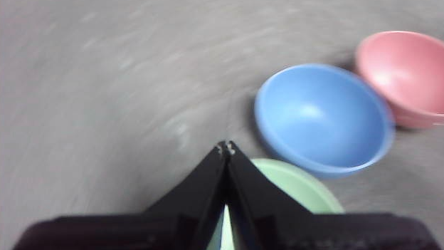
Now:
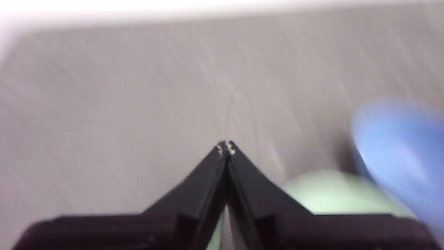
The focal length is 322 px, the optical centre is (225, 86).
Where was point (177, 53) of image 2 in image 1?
[51, 29]
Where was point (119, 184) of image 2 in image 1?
[12, 221]
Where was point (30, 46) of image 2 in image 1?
out of view
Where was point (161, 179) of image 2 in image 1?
[61, 201]
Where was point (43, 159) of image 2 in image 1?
out of view
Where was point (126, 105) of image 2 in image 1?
out of view
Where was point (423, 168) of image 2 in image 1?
[324, 121]
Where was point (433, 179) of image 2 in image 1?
[333, 131]
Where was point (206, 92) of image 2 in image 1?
[97, 76]
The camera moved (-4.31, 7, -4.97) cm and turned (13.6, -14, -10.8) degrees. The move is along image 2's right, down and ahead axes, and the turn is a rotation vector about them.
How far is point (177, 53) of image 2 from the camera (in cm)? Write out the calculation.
Same point in image 1: (51, 29)
Lens distortion: small
Without the rotation = (51, 29) rotated by (-13.6, 14, 10.8) degrees = (150, 86)
Shift in y = 86 - 53 = 33 px
Pixels from centre = 86 - 86 = 0 px
Depth = (focal length * move down - pixels from centre * move ahead) / shift = (322 * 7 - 0 * (-4.97)) / 33 = (2254 - 0) / 33 = 2254 / 33 = 68.3 cm
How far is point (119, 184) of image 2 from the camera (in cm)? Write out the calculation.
Same point in image 1: (12, 221)
Lens distortion: small
Without the rotation = (12, 221) rotated by (-13.6, 14, 10.8) degrees = (67, 259)
Shift in y = 259 - 184 = 75 px
Pixels from centre = 259 - 86 = 173 px
Depth = (focal length * move down - pixels from centre * move ahead) / shift = (322 * 7 - 173 * (-4.97)) / 75 = (2254 - (-859.81)) / 75 = 3113.81 / 75 = 41.5 cm
